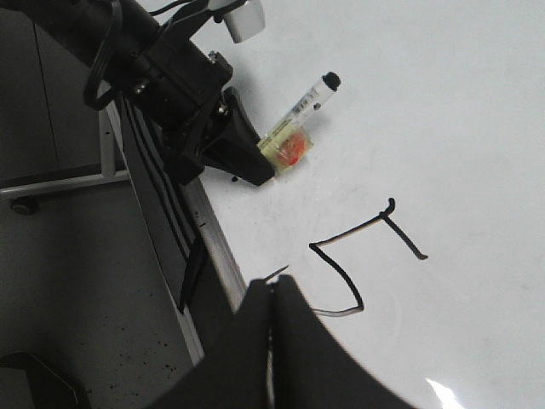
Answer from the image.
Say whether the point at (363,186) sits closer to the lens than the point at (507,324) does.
No.
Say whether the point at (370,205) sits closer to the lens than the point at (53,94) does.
Yes.
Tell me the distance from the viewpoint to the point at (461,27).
12.9 in.
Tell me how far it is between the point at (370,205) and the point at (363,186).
0.7 in.
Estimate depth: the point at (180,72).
11.3 in.
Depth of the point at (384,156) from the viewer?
13.0 in.
